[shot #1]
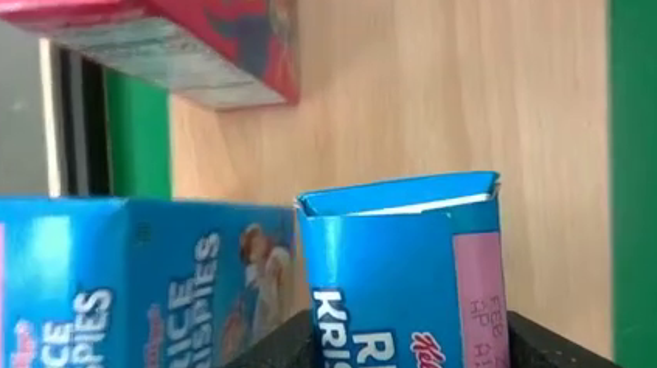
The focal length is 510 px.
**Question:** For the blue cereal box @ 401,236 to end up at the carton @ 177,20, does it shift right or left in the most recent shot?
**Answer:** Left.

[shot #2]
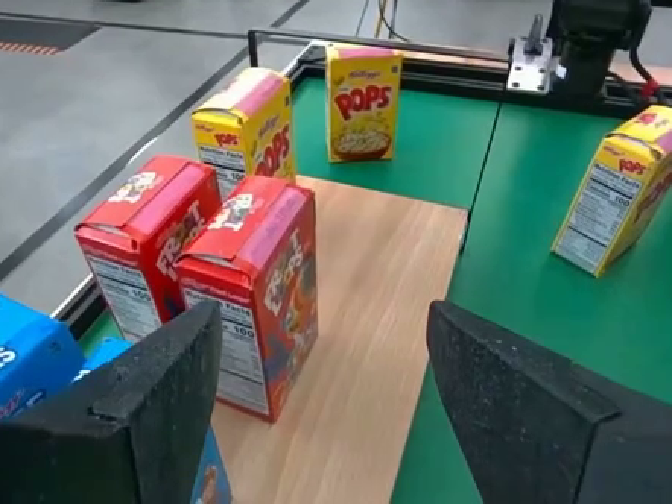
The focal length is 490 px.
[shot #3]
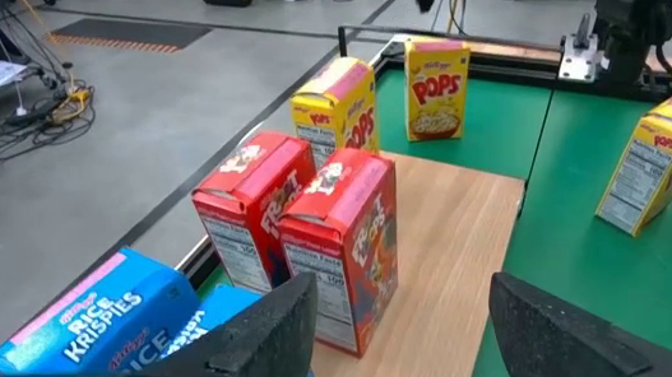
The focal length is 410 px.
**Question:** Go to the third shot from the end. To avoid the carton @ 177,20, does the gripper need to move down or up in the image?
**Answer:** Down.

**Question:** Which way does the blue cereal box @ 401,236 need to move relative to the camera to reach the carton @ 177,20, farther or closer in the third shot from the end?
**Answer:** Farther.

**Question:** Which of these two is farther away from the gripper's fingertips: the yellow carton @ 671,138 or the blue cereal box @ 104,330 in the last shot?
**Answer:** The yellow carton.

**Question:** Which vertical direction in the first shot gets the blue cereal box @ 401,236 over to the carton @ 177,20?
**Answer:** Up.

